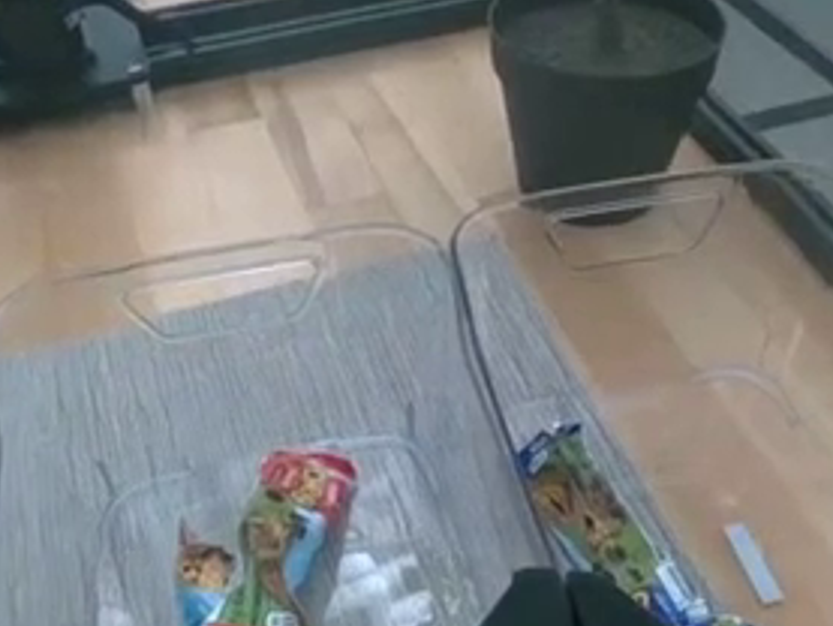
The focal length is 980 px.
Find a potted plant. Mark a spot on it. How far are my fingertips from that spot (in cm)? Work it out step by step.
Where the fingertips would meet: at (559, 625), depth ≈ 10.9 cm
Potted plant: at (608, 31), depth ≈ 50.7 cm
Ahead = object depth - fingertip depth = 50.7 - 10.9 = 39.8 cm
Right of the fingertips ≈ 6.5 cm
Down from the fingertips ≈ -24.1 cm
Distance = √(ahead² + right² + down²) = √(39.8² + 6.5² + (-24.1)²) = 47.0 cm
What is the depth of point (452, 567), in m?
0.40
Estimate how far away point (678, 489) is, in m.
0.43
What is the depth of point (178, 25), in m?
0.66
